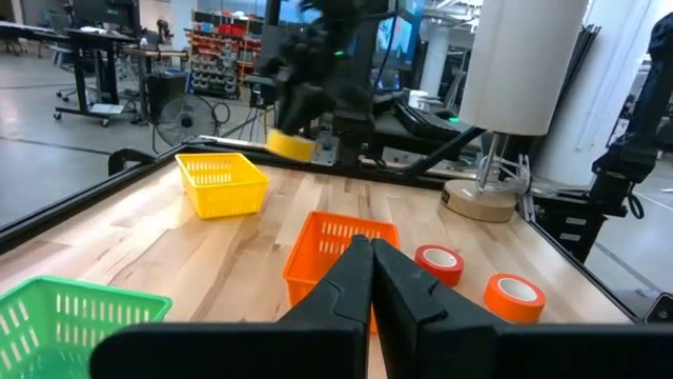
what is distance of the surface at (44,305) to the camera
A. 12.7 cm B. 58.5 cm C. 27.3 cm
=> C
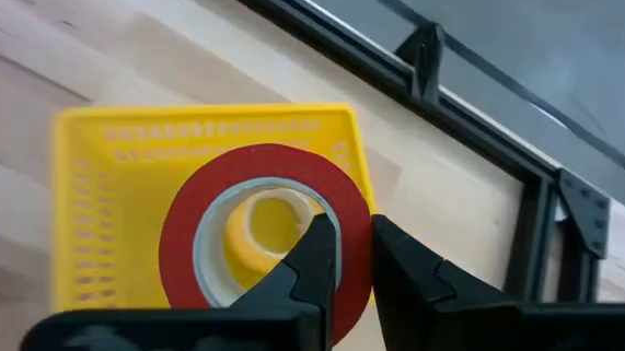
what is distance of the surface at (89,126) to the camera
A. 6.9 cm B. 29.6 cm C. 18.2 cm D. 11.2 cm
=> C
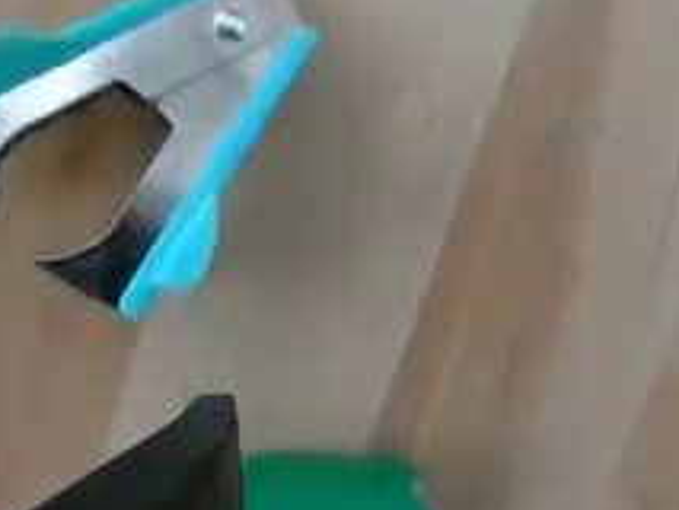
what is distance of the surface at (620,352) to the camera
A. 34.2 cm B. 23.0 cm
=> B
